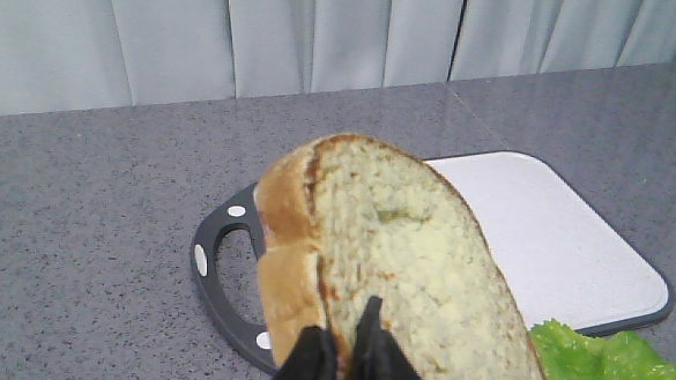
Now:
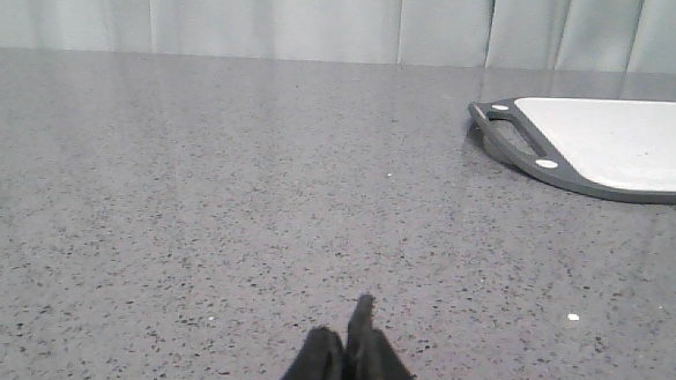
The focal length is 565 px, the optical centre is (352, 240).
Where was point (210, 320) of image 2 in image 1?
out of view
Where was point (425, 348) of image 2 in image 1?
out of view
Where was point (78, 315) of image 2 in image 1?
out of view
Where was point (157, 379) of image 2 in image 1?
out of view
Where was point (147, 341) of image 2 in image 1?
out of view
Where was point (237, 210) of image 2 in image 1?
out of view
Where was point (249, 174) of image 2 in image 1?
out of view
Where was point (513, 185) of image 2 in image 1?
out of view
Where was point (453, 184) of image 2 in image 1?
out of view
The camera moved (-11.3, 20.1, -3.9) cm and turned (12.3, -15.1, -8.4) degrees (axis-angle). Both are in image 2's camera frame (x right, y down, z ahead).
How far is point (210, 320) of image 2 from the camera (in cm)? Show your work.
Same point in image 1: out of view, so can't triangulate
Depth by eye ≈ 24.1 cm
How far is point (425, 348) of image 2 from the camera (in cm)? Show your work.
Same point in image 1: out of view, so can't triangulate
Depth by eye ≈ 23.0 cm
